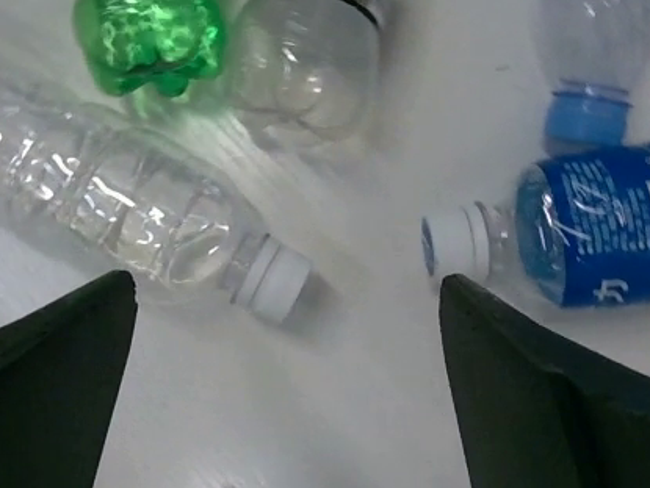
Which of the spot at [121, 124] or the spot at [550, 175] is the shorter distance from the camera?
The spot at [550, 175]
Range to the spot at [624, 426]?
About 6.4 cm
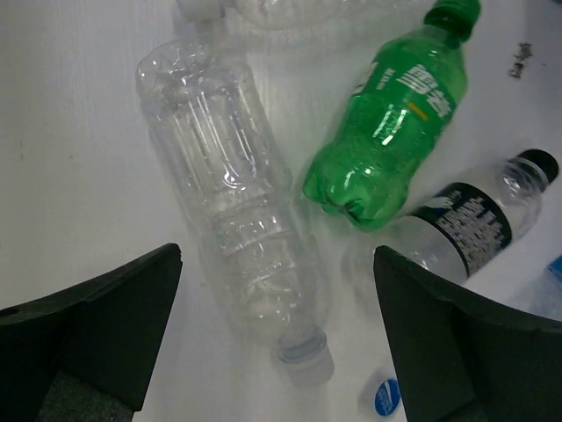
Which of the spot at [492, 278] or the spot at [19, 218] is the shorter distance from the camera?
The spot at [19, 218]
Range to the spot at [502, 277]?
About 27.6 cm
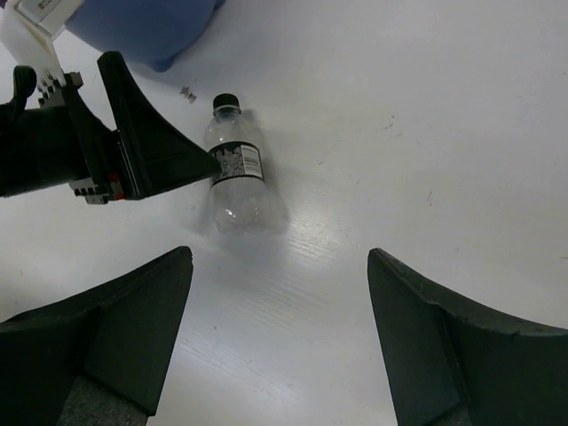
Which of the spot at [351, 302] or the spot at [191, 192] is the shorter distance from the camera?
The spot at [351, 302]
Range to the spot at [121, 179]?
About 25.9 cm
